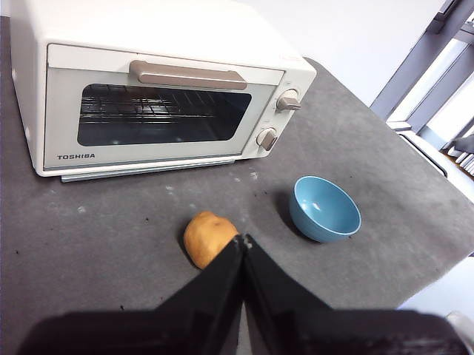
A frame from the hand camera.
what's the forward distance to the cream Toshiba oven at [135, 86] from the fingertips along the gripper's axis
(in m) Round it. Answer in a sentence.
Answer:
The cream Toshiba oven at [135, 86] lies ahead of the gripper tips, along the gripper axis, by 0.28 m.
What lateral offset do the fingertips have to make up to be aligned with the cream Toshiba oven at [135, 86] (m)? Round it. Answer in a sentence.
Answer:
Taken left-right from the claw, the cream Toshiba oven at [135, 86] is located 0.12 m to the left.
